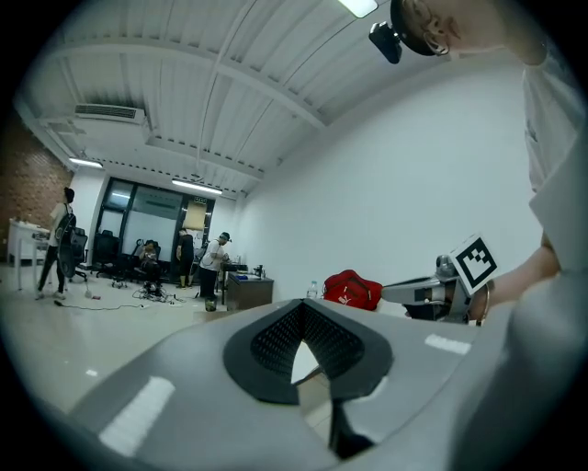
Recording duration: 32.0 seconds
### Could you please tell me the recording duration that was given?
32.0 seconds

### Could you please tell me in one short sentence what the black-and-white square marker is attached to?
The marker is attached to a grey mechanical device near the person's hand on the right.

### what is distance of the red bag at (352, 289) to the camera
approximately 2.5 ft

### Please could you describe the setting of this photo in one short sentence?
It is a large indoor workspace with white walls, a pale floor and several people in the background.

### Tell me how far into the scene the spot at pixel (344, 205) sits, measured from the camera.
approximately 3.8 ft

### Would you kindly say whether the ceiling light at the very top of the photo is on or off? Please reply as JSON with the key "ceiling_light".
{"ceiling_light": "on"}

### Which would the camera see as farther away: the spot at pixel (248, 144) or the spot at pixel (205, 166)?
the spot at pixel (205, 166)

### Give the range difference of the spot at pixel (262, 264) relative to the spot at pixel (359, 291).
approximately 4.9 ft

